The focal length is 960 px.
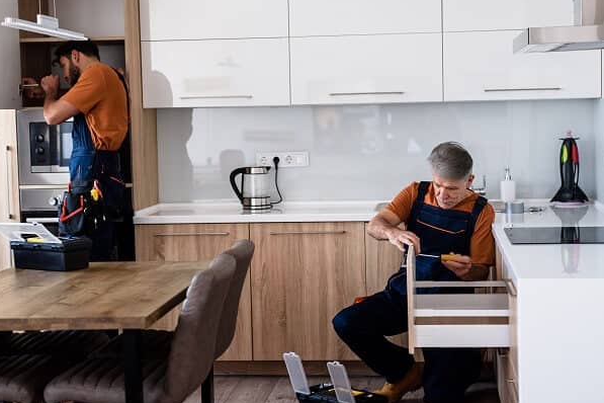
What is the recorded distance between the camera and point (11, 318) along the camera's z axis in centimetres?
276

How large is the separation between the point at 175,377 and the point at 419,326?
0.81 m

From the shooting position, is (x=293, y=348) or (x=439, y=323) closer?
(x=439, y=323)

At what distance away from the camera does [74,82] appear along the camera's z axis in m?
4.60

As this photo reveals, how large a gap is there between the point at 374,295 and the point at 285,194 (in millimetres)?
1163

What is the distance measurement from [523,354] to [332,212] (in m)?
1.94

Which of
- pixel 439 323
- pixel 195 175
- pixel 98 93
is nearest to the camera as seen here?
pixel 439 323

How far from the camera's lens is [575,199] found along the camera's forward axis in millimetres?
4697

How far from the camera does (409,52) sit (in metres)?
4.68

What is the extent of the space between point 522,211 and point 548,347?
1794 millimetres

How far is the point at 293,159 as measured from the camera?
5.14 metres

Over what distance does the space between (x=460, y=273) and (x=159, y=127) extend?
2.06 metres

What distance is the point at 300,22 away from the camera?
15.5ft

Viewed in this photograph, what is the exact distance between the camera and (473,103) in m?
4.98

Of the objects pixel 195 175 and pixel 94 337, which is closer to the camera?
pixel 94 337

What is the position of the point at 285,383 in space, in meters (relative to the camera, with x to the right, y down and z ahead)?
(-0.08, 0.87, 4.62)

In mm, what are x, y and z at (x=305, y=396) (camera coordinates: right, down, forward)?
(12, 784, 3868)

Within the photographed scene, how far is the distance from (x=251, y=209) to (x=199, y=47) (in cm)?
86

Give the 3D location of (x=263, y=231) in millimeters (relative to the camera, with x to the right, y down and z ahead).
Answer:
(-186, 145, 4639)

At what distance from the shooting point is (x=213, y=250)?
469 cm

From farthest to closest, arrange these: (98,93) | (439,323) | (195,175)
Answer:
1. (195,175)
2. (98,93)
3. (439,323)

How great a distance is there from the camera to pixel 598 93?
4.58 metres
